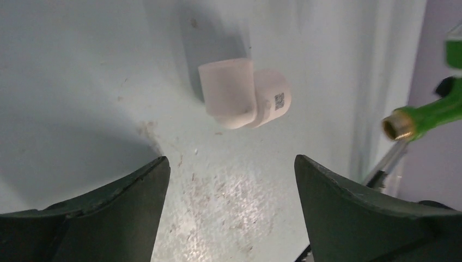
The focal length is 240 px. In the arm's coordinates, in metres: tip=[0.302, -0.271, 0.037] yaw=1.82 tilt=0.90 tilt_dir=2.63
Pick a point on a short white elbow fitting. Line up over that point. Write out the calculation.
Short white elbow fitting: at (247, 97)
Going straight down, the gripper lands at: (202, 147)
Gap right in the image ≈ 0.012 m
Gap up in the image ≈ 0.038 m
Image right, in the arm's axes = (cos(yaw), sin(yaw)) = (cos(1.82), sin(1.82)) = (-0.247, 0.969)
Image up, in the arm's axes = (-sin(yaw), cos(yaw)) = (-0.969, -0.247)
Move = gap right × image right + gap up × image up = 0.012 × (-0.247, 0.969) + 0.038 × (-0.969, -0.247) = (-0.040, 0.002) m
New position = tip + move = (0.302, -0.271) + (-0.040, 0.002) = (0.262, -0.269) m
Length of the move = √((-0.040)² + 0.002²) = 0.040 m
Lined up to begin with (within 0.02 m)? 0.040 ≥ 0.02, so no
